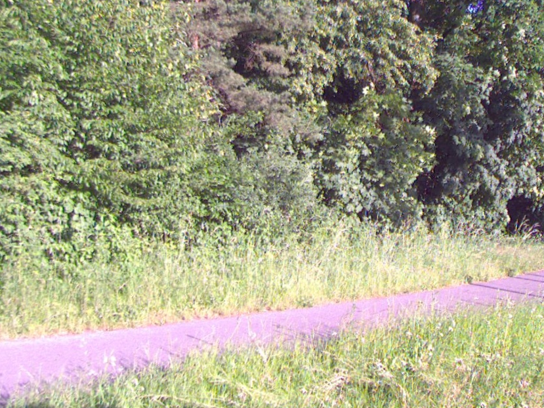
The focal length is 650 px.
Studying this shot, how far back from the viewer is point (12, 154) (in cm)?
783

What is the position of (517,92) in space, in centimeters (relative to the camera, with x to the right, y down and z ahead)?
(640, -280, 1677)

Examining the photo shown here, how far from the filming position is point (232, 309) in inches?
331

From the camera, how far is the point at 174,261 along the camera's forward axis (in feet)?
30.6

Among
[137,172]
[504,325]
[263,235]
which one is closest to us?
[504,325]

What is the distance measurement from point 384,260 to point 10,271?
672cm

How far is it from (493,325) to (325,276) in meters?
4.73

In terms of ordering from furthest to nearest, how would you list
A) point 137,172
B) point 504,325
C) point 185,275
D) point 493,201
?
point 493,201 → point 185,275 → point 137,172 → point 504,325

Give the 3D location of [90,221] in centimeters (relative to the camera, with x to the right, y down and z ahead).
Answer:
(-247, 24, 905)

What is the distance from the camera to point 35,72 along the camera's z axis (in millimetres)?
9188

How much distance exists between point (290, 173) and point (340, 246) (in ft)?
6.92

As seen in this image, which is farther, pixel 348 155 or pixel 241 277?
pixel 348 155

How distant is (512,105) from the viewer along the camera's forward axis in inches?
665

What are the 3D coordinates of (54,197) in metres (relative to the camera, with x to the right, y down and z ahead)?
(-2.95, -0.08, 9.04)

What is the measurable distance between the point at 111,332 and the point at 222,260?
3.22 m

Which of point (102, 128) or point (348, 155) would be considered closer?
point (102, 128)

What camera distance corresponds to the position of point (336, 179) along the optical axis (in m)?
14.3

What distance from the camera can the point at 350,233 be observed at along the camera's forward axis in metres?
13.7

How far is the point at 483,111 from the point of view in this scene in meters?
17.0

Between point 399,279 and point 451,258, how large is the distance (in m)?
2.70

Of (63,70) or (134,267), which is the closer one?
(134,267)

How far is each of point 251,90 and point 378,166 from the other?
3.51 m

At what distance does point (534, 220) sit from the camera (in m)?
23.3
